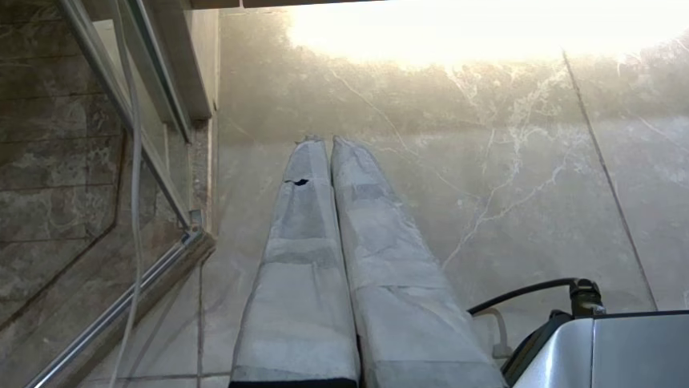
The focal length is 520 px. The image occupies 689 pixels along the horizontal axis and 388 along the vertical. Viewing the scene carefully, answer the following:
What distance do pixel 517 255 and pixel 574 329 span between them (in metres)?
0.23

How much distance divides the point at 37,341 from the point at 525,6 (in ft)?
2.59

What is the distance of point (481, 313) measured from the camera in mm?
618

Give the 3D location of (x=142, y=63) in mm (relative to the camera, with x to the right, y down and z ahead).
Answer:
(-203, -129, 489)

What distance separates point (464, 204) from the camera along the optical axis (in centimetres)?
67.2

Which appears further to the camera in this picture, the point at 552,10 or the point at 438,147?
the point at 552,10

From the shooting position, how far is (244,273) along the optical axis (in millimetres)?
611

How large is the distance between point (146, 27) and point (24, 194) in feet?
0.96

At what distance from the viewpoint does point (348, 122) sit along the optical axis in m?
0.71

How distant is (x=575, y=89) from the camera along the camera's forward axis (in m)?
0.75

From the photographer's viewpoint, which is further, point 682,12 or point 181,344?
point 682,12

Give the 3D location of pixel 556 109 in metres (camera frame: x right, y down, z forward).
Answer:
(0.285, -0.115, 0.739)

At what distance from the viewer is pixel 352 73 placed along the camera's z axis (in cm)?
74.5

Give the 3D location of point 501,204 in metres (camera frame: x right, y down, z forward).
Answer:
(0.192, 0.014, 0.674)

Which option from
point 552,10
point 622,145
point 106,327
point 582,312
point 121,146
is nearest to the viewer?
point 582,312

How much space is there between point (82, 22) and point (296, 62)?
46.5 cm

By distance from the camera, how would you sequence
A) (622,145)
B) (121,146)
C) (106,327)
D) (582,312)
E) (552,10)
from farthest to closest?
(552,10) → (622,145) → (121,146) → (106,327) → (582,312)

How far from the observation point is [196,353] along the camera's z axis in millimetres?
561

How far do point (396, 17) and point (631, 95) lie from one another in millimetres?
344

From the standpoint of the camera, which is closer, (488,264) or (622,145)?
(488,264)

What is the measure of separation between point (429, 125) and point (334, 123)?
0.13 metres

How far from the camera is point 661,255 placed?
66.2cm

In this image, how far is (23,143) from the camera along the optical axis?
622 mm
